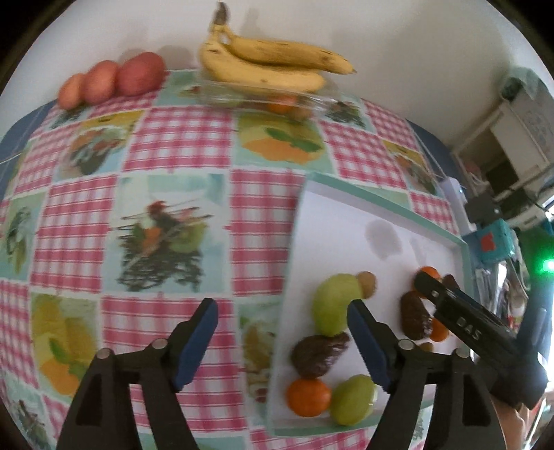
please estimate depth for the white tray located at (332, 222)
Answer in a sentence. I'd estimate 8.2 inches.
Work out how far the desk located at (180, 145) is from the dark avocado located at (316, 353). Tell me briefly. 9.2 inches or so.
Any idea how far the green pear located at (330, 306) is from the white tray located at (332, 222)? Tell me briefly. Roughly 3.6 inches in a straight line.
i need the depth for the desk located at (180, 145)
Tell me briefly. 7.6 inches.
